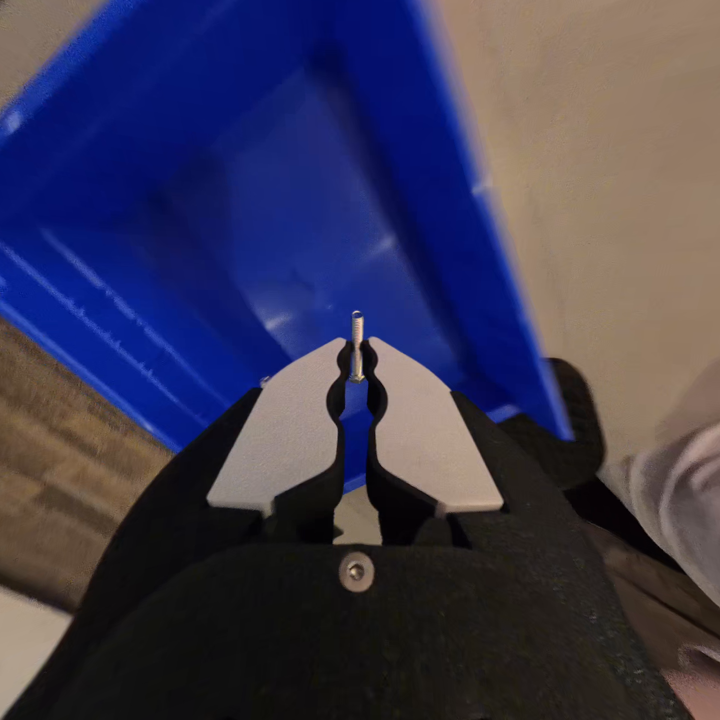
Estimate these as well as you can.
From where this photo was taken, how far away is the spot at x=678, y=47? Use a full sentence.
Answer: The camera is separated from the spot at x=678, y=47 by 18.4 cm.
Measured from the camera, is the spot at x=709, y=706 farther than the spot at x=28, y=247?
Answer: yes
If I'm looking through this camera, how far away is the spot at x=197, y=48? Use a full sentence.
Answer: In camera coordinates, the spot at x=197, y=48 has a depth of 12.0 cm.
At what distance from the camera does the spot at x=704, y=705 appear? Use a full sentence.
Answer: The depth at the spot at x=704, y=705 is 28.1 cm.
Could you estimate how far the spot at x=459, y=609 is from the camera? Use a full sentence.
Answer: The spot at x=459, y=609 appears at a camera distance of 4.5 cm.
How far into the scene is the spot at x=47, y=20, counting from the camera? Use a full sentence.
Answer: Seen from the camera, the spot at x=47, y=20 lies at a depth of 16.5 cm.
